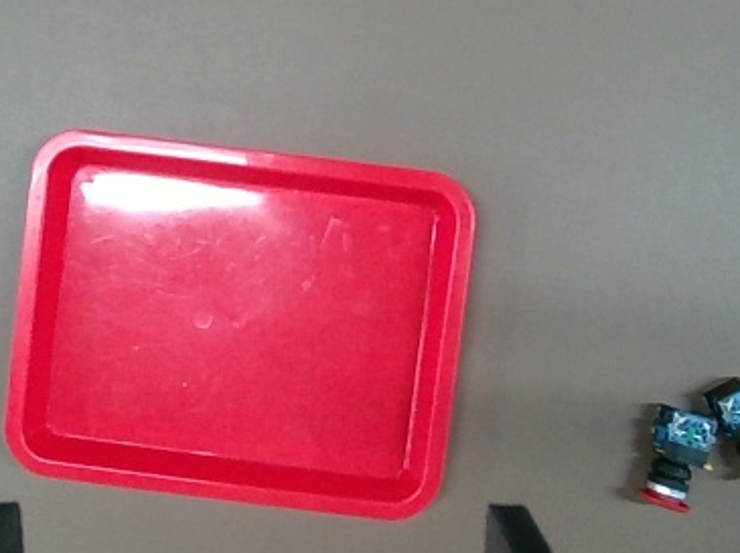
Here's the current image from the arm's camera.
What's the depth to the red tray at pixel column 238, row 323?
24.3 inches
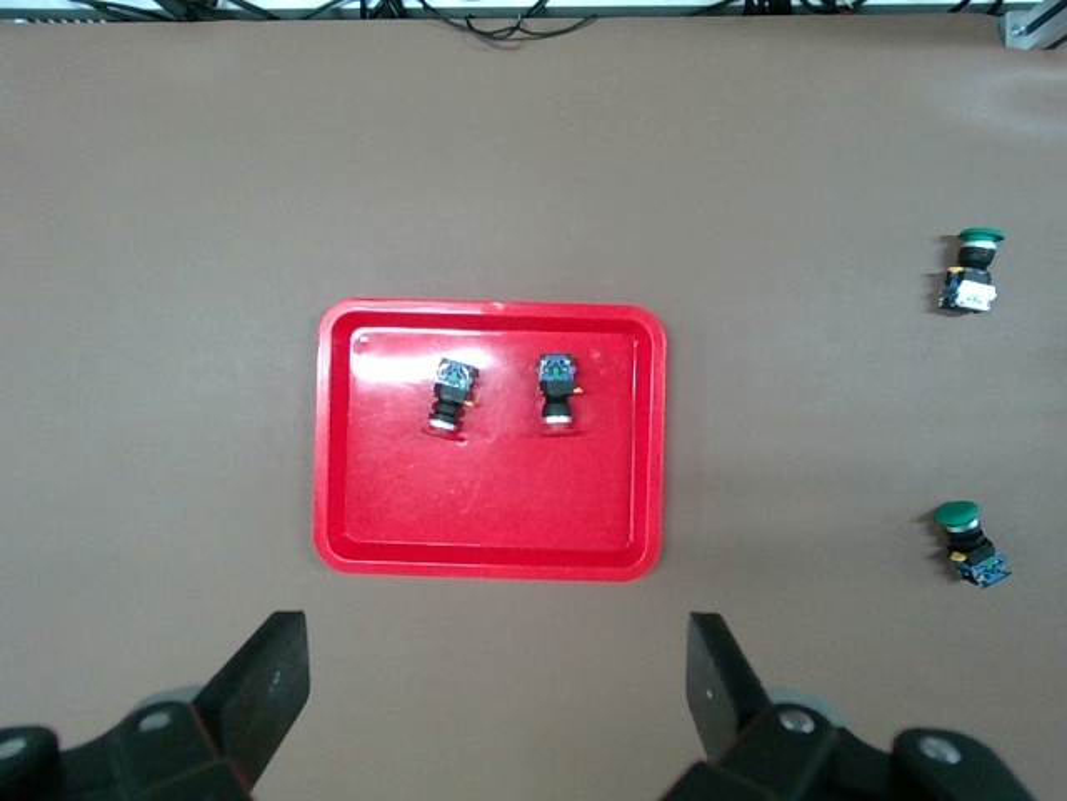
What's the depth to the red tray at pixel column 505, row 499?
25.5 inches
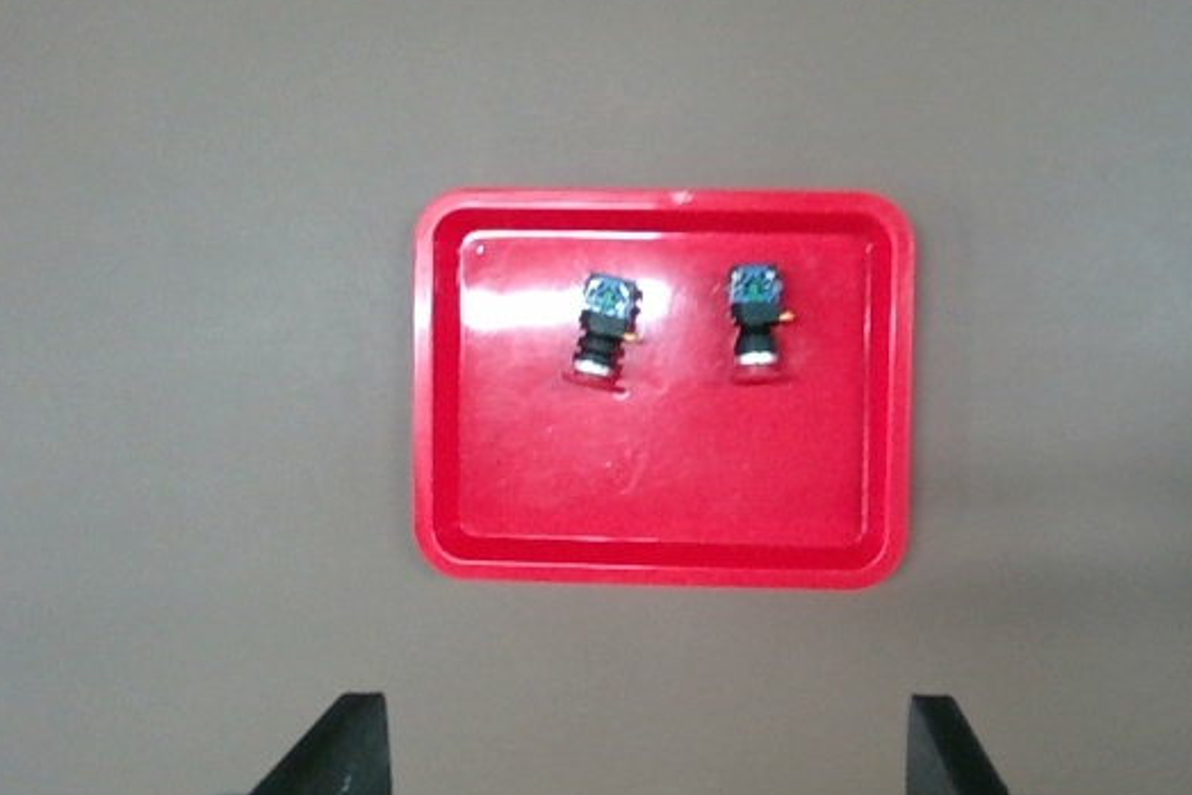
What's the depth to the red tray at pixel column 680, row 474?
24.5 inches
